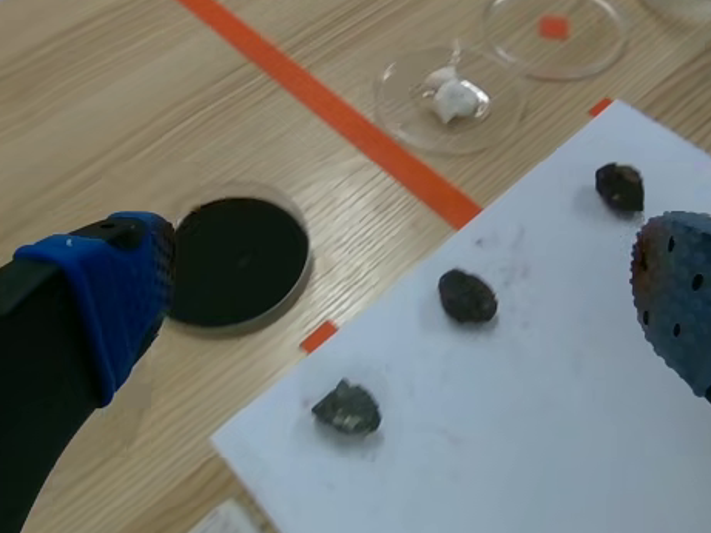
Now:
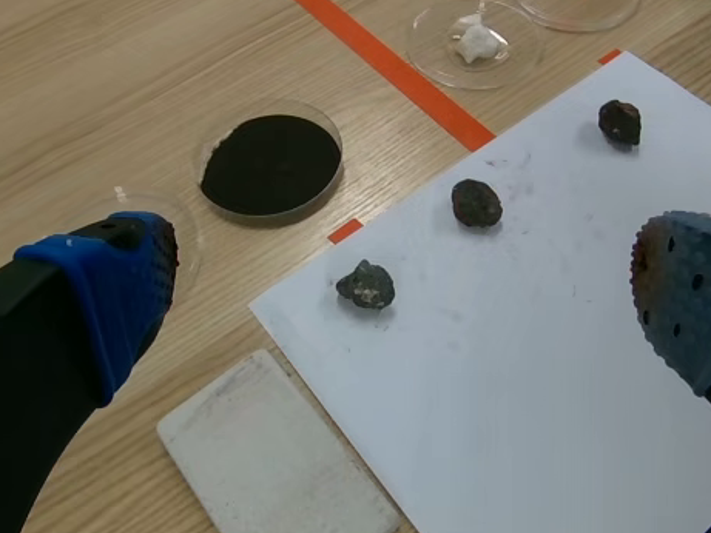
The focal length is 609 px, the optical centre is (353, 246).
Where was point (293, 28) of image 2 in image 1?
[248, 91]
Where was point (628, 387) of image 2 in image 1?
[660, 516]
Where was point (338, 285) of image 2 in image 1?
[314, 410]
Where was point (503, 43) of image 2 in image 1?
[482, 98]
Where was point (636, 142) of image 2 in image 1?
[639, 208]
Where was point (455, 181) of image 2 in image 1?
[442, 269]
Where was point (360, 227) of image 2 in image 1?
[335, 330]
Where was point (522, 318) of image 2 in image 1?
[529, 434]
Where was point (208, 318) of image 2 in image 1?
[165, 457]
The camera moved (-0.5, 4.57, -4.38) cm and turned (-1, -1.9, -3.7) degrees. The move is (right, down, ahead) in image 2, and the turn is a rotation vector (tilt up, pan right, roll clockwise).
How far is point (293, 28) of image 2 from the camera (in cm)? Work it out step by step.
Match in image 1: (248, 91)
Lens distortion: small
Corrected for the turn = (248, 91) rotated by (1, 1.9, 3.7) degrees = (279, 75)
Shift in y = 75 - 28 = 47 px
Pixels from centre = 75 - 246 = -171 px
Depth = (focal length * move down - pixels from centre * move ahead) / shift = (609 * 4.57 - (-171) * (-4.38)) / 47 = (2783.13 - 748.98) / 47 = 2034.15 / 47 = 43.3 cm
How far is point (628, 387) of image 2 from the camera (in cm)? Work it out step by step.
Match in image 1: (660, 516)
Lens distortion: small
Corrected for the turn = (660, 516) rotated by (1, 1.9, 3.7) degrees = (665, 528)
Shift in y = 528 - 387 = 141 px
Pixels from centre = 528 - 246 = 282 px
Depth = (focal length * move down - pixels from centre * move ahead) / shift = (609 * 4.57 - 282 * (-4.38)) / 141 = (2783.13 - (-1235.16)) / 141 = 4018.29 / 141 = 28.5 cm
